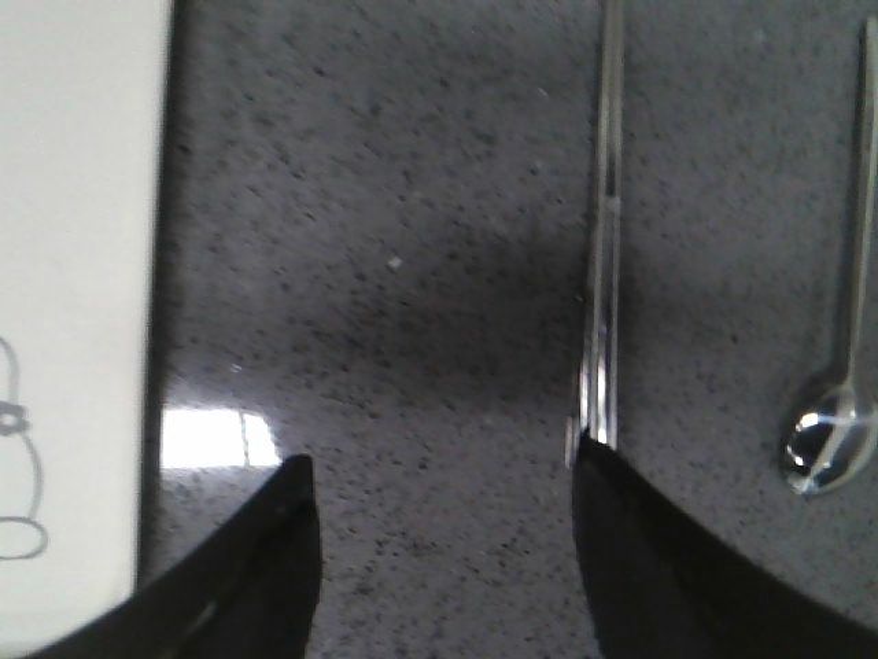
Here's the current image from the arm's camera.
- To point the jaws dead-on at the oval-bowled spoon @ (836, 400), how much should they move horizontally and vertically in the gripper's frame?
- 14.8cm to the right and 5.0cm down.
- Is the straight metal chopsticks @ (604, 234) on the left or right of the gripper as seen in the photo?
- Right.
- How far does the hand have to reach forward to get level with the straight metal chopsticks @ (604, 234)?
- Approx. 13.6cm.
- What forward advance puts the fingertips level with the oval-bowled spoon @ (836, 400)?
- Approx. 13.3cm.
